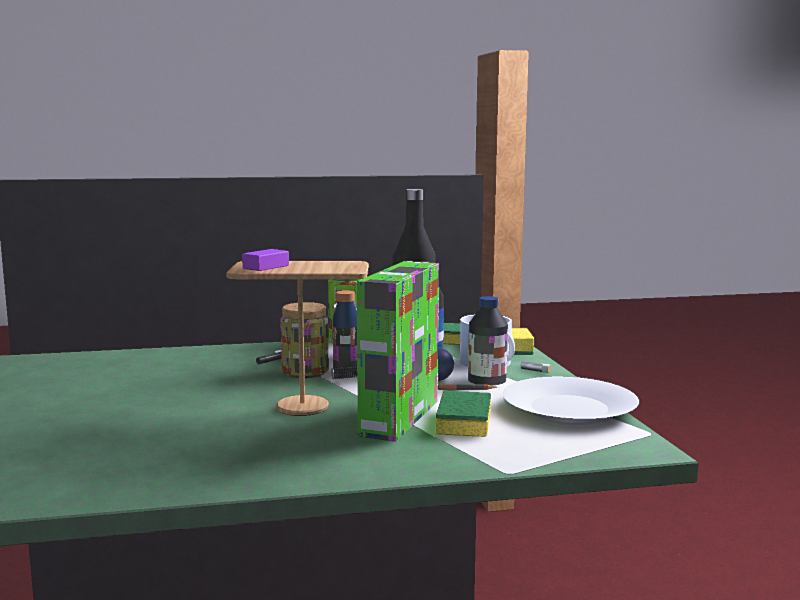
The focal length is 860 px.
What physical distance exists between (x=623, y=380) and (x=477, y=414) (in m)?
3.449

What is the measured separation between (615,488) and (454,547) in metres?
1.112

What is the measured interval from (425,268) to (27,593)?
184.5 centimetres

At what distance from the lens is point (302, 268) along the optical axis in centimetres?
122.5

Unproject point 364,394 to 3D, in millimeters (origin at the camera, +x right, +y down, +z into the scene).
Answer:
(-47, 126, 1144)

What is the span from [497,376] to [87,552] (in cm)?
109.4

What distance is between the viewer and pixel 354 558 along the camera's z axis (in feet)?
6.735

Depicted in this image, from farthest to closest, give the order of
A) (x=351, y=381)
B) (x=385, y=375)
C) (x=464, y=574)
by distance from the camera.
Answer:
1. (x=464, y=574)
2. (x=351, y=381)
3. (x=385, y=375)

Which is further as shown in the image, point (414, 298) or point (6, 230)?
point (6, 230)

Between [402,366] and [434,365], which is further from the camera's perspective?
[434,365]

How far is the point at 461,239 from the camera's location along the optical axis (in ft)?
6.397

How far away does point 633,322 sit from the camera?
5.723 metres

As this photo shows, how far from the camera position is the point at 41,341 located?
180.3 cm

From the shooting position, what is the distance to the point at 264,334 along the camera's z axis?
1.899 meters

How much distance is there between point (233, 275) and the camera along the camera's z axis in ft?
3.881

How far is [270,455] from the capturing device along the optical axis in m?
1.097

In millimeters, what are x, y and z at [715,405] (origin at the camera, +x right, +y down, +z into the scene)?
(1485, 497, 4050)
